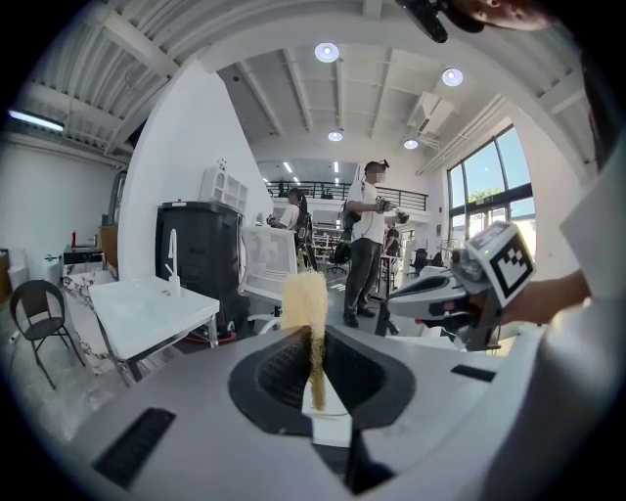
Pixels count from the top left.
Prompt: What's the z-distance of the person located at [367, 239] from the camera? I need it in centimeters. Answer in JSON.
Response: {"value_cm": 142.6}

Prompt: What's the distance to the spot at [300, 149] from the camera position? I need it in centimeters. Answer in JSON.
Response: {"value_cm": 565.3}

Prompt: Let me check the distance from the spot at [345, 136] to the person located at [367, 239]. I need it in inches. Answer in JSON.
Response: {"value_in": 243.6}

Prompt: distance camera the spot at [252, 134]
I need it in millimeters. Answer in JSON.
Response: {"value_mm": 5603}

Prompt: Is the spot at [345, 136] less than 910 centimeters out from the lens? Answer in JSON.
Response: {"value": true}

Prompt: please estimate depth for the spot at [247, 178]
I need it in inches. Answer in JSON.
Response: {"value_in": 126.9}

